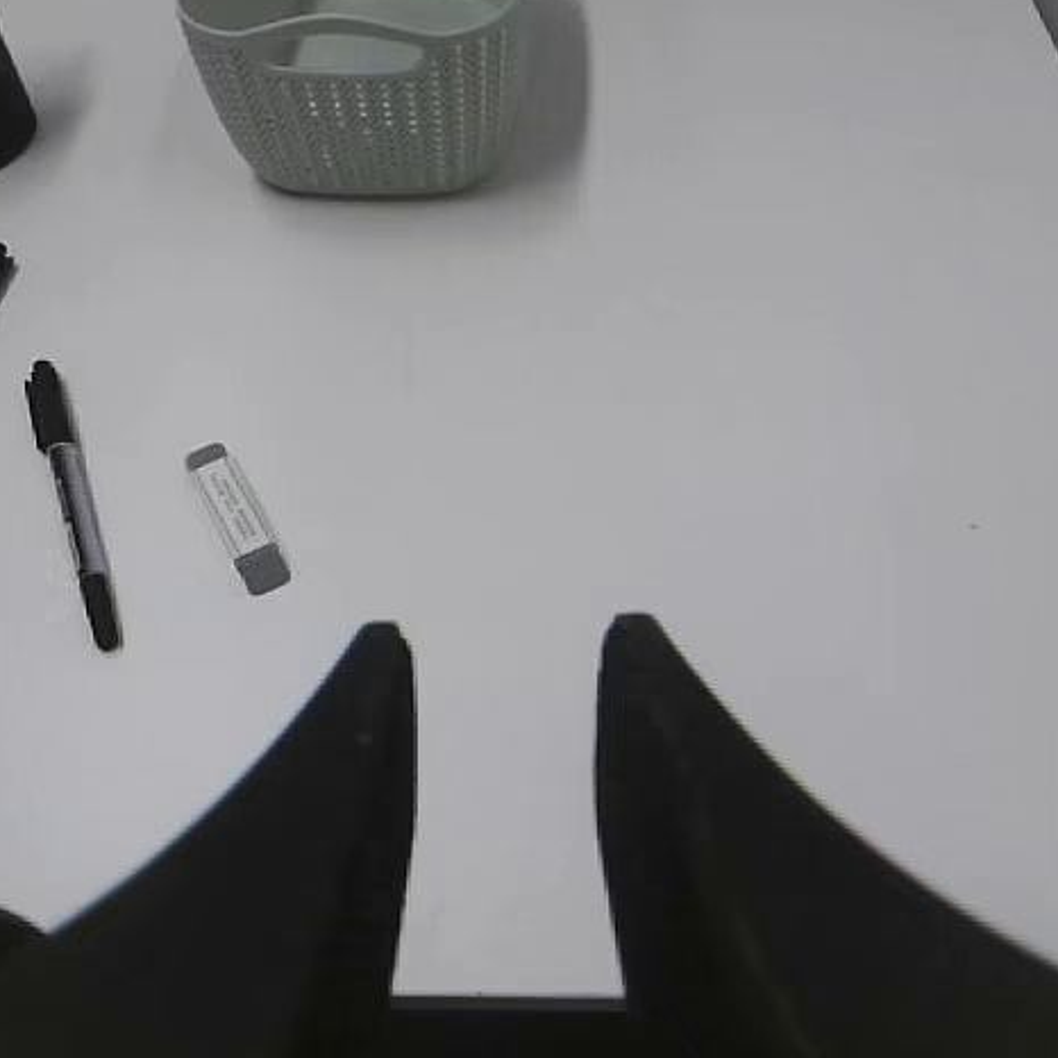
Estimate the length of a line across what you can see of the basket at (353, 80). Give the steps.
Physical span ≈ 13.3 cm
Opposite edges: (205, 81), (521, 81)
Apparent span = 521 − 205 = 316 px
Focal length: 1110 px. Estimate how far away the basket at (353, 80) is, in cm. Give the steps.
Distance = focal length × physical span ÷ apparent span = 1110 × 13.3 ÷ 316 = 46.7 cm
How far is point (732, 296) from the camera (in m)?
0.468
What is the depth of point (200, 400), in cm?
44.2
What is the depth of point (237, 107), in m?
0.478
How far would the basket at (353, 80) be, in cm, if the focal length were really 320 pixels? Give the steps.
Distance = focal length × physical span ÷ apparent span = 320 × 13.3 ÷ 316 = 13.5 cm
